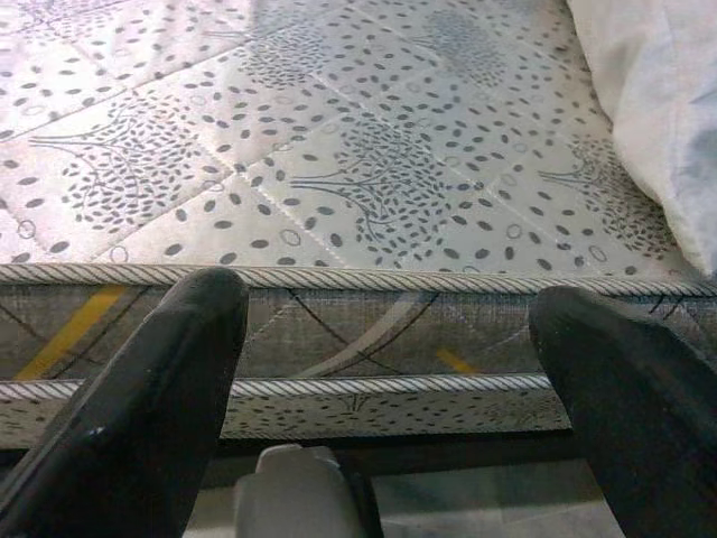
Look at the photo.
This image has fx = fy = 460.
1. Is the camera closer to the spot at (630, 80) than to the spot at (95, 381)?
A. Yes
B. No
B. No
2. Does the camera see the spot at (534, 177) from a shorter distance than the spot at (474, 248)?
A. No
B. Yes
A. No
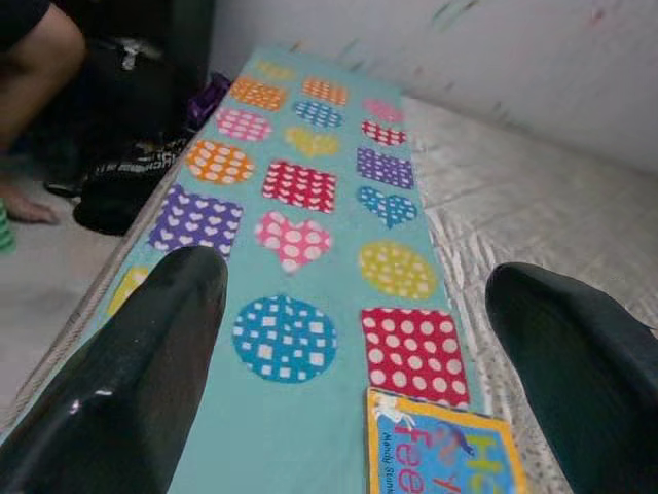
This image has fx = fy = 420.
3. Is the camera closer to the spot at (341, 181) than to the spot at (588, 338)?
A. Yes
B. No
B. No
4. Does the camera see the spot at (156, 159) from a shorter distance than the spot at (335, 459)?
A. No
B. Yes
A. No
